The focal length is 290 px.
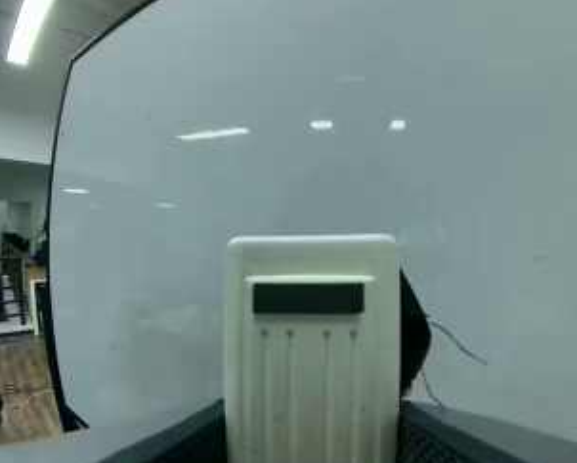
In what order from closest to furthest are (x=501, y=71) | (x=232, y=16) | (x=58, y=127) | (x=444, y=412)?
(x=444, y=412), (x=501, y=71), (x=232, y=16), (x=58, y=127)

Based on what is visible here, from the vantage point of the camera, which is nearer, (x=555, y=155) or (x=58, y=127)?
(x=555, y=155)

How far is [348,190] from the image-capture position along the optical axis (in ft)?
0.87

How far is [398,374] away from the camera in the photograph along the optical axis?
7.5 cm

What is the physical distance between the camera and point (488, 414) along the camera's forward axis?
188mm

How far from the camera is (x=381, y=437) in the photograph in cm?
7.0

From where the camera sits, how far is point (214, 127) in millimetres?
347

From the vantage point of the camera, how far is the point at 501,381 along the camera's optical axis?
0.614ft

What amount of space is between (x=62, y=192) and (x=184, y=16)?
451 millimetres

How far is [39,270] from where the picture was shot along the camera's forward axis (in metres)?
3.12

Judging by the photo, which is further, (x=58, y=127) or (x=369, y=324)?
(x=58, y=127)

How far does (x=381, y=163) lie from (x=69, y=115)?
71.3 centimetres

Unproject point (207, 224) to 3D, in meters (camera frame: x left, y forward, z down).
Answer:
(0.097, 0.342, -0.009)

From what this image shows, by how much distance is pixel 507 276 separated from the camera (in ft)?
0.64

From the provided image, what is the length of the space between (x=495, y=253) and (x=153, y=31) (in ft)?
1.96

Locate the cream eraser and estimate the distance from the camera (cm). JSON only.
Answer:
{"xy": [312, 396], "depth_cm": 7.5}

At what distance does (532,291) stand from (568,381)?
0.09 meters

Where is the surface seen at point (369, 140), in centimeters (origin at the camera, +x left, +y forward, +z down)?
(-7.4, 25.8, -8.5)
